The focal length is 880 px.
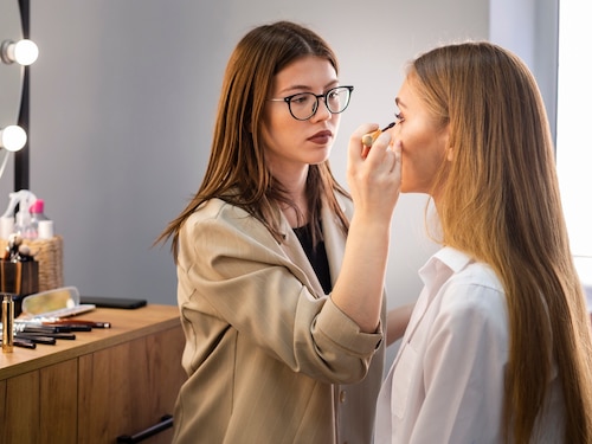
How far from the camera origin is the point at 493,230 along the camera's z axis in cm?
110

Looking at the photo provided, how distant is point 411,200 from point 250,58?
65 centimetres

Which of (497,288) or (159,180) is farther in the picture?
(159,180)

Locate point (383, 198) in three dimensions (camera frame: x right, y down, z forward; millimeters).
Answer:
(125, -34, 1272)

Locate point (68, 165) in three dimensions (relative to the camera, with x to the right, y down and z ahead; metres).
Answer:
(-0.62, -0.15, 2.37)

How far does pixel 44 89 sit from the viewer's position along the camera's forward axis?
2.37 meters

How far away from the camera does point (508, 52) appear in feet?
3.82

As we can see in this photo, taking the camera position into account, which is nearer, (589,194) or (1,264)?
(1,264)

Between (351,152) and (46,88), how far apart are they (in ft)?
4.38

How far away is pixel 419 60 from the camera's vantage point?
1.23 m

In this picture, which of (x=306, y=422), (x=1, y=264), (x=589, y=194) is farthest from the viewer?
(x=589, y=194)

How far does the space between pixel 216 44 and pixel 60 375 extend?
40.4 inches

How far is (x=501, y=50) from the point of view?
1.17 meters

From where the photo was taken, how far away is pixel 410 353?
1162 mm

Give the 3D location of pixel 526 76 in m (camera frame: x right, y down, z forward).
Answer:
(0.30, -0.19, 1.16)

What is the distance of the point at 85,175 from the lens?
2.36 metres

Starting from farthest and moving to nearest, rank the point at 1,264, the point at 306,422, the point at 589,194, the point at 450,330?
the point at 589,194 > the point at 1,264 > the point at 306,422 > the point at 450,330

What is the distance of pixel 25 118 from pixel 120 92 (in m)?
0.30

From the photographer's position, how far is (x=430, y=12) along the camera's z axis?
198 centimetres

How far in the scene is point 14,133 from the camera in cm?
203

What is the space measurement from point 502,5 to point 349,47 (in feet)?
1.16

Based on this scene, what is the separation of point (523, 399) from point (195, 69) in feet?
4.72

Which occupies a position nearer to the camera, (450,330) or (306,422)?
(450,330)
